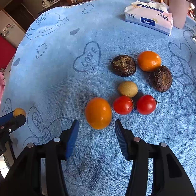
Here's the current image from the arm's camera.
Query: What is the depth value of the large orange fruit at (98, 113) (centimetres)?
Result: Depth: 11.6 cm.
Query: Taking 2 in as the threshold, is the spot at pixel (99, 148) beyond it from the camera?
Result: yes
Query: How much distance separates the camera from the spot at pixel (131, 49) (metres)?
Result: The camera is 0.156 m from the spot at pixel (131, 49).
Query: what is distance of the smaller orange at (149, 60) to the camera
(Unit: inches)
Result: That's 4.6 in.
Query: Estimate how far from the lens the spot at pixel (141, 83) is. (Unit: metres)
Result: 0.139 m or so.
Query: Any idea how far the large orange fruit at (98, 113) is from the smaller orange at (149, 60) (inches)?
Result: I'd say 4.2 in.
